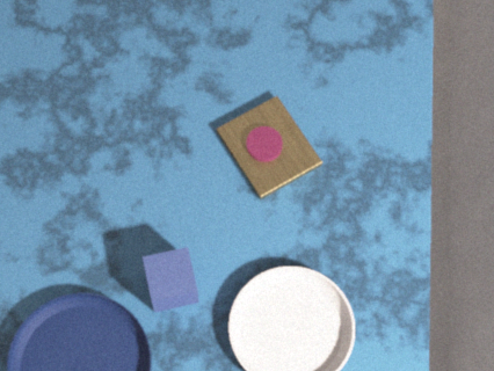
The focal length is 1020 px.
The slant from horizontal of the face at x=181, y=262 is 0°.
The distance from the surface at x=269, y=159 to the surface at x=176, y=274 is 153 millimeters.
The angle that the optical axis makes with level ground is 69°.
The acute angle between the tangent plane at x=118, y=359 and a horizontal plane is 0°.
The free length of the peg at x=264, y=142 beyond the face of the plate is 6 millimeters.
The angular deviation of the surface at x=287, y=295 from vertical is 90°.
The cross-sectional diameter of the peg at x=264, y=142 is 36 millimeters.
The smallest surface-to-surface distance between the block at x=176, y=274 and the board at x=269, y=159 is 91 millimeters.
